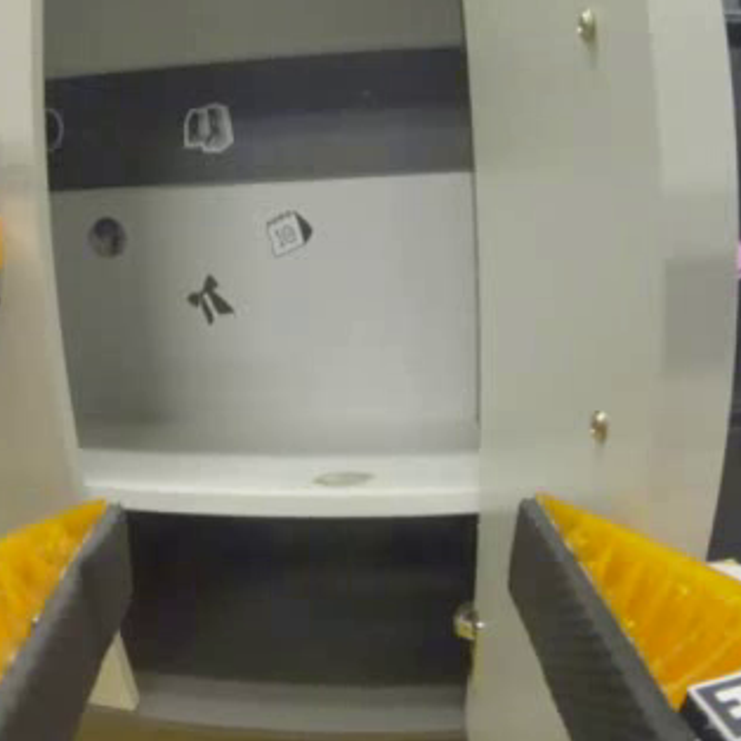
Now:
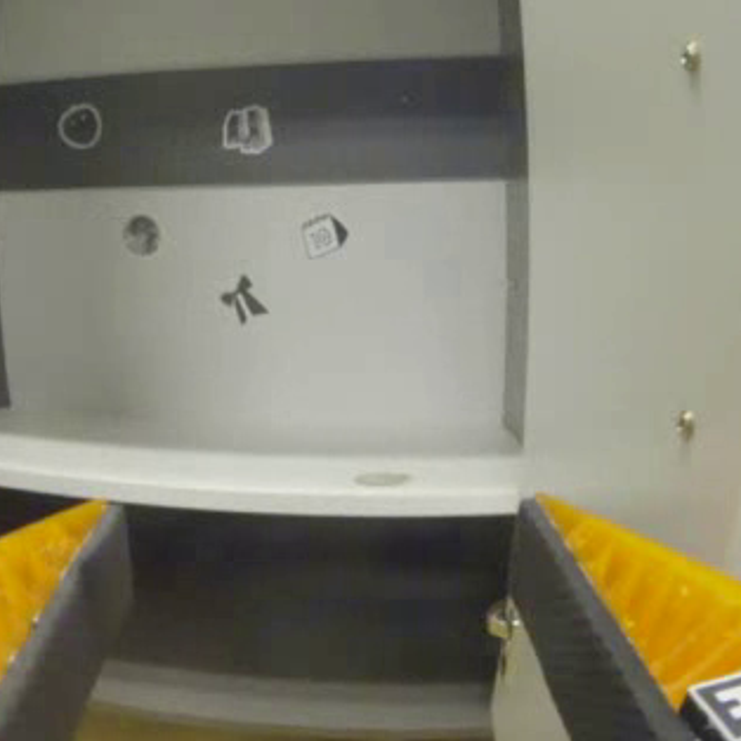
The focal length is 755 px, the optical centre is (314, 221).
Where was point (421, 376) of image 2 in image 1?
[390, 373]
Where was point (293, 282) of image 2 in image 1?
[260, 280]
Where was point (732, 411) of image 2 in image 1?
[638, 414]
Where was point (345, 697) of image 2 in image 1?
[319, 700]
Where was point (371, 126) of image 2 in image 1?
[332, 121]
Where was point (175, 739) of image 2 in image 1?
out of view
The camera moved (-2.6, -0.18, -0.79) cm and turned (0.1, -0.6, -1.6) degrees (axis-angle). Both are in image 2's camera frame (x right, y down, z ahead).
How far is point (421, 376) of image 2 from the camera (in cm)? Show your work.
In image 1: (390, 373)
Lens distortion: too large to triangulate
Depth ≈ 70.3 cm
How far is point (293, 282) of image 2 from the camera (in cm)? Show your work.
In image 1: (260, 280)
Lens distortion: too large to triangulate
Depth ≈ 71.2 cm
